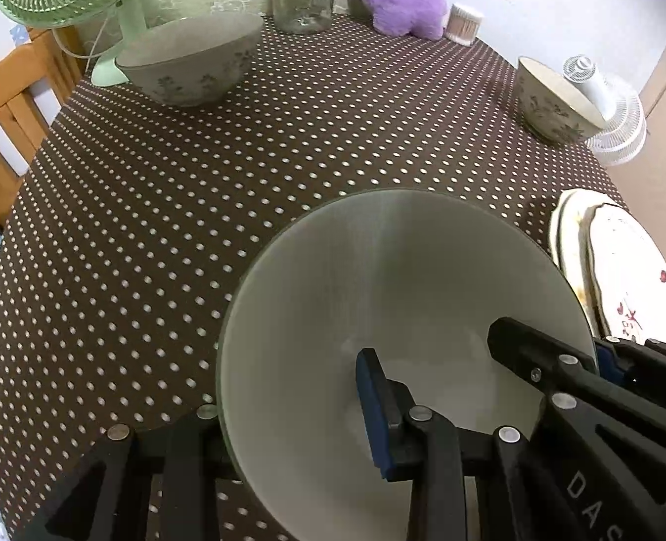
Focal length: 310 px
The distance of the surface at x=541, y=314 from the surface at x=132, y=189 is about 9.8 inches.
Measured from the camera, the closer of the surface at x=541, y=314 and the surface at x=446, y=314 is the surface at x=541, y=314.
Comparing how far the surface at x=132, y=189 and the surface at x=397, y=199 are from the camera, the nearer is the surface at x=397, y=199.
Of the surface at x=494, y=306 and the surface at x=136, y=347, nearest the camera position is the surface at x=494, y=306.
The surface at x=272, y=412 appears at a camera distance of 3.0 inches.
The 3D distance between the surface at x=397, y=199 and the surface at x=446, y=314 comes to 2.0 inches.
